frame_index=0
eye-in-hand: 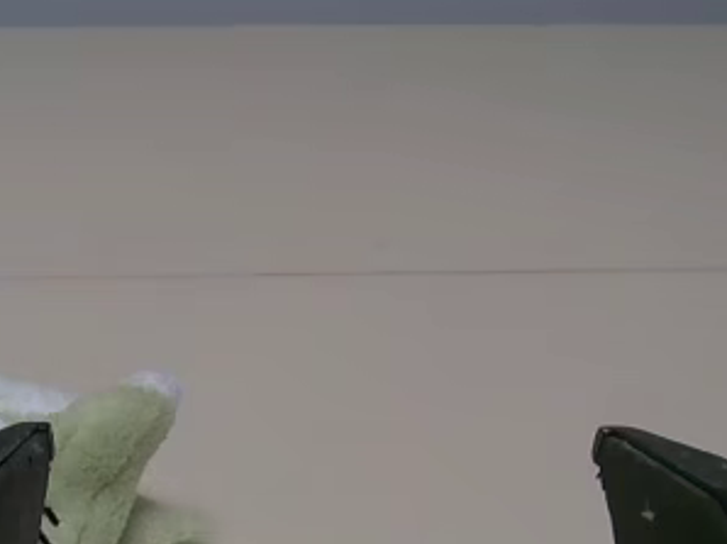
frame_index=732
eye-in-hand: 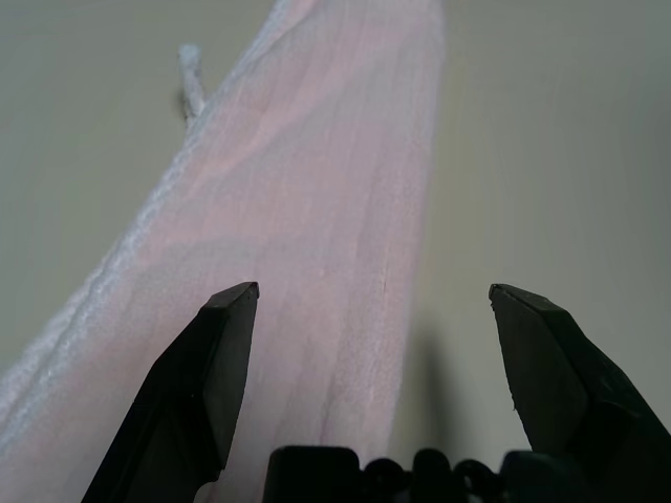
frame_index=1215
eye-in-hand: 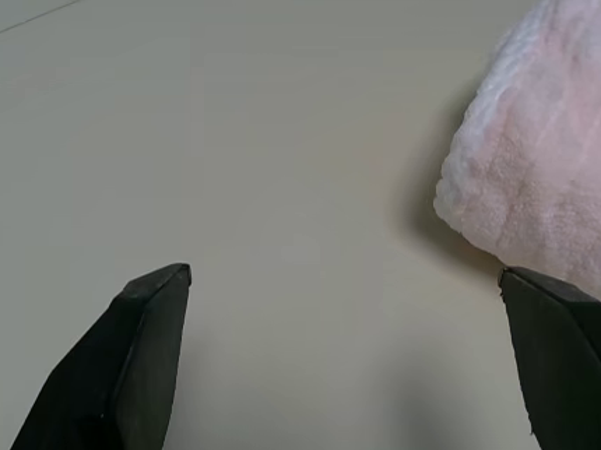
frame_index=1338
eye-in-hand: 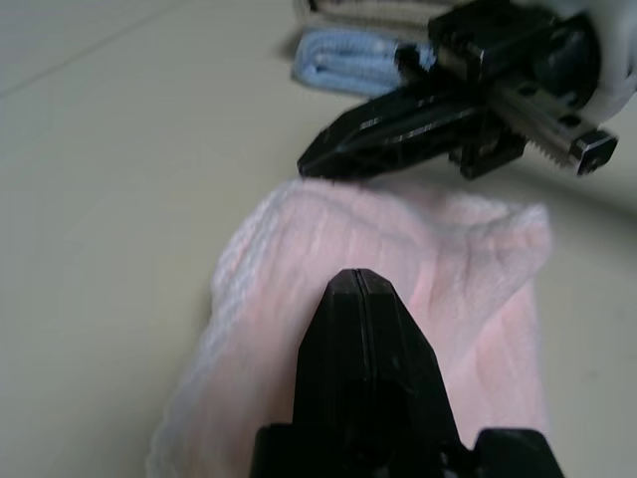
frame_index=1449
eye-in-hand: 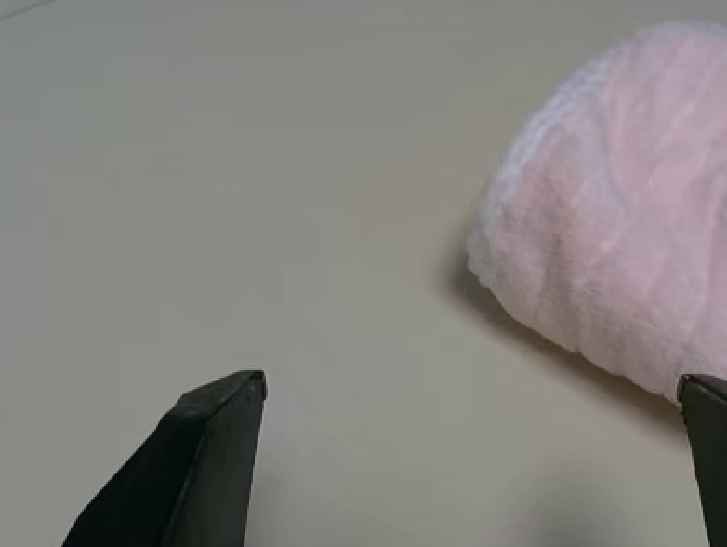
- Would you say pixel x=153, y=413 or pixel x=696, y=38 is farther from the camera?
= pixel x=696, y=38
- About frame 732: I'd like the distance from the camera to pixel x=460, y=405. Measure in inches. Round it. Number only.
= 6
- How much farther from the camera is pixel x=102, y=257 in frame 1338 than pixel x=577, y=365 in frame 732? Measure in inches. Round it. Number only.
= 5
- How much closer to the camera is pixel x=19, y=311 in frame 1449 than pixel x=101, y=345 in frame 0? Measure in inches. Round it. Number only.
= 5
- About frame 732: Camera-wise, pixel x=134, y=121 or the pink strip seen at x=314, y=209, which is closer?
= pink strip seen at x=314, y=209
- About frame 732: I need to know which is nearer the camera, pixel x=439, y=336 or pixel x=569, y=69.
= pixel x=439, y=336
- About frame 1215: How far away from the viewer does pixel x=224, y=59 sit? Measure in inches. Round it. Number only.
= 11
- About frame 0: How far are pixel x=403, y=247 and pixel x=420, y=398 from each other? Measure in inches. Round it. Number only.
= 4
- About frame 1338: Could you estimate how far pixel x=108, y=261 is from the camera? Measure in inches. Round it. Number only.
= 8
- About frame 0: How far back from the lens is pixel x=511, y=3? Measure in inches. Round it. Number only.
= 35
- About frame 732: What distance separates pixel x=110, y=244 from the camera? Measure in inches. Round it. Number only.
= 7
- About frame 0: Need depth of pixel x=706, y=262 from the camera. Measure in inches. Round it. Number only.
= 17
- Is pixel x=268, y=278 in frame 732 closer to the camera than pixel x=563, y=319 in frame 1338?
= Yes
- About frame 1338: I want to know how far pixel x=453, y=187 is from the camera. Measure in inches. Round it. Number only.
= 10
